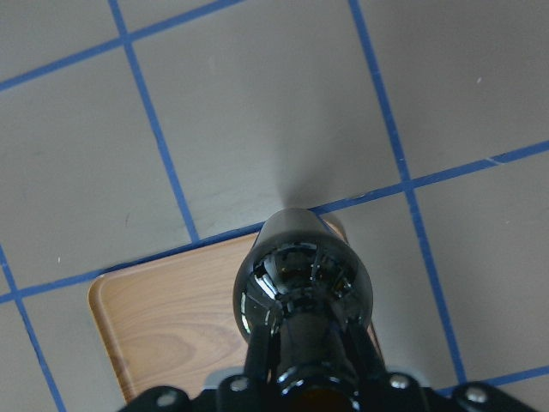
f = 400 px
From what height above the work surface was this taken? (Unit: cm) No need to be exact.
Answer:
About 44 centimetres
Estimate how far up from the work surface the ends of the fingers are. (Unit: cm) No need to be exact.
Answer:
About 28 centimetres
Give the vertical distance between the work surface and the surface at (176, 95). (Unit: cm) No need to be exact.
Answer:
About 0 centimetres
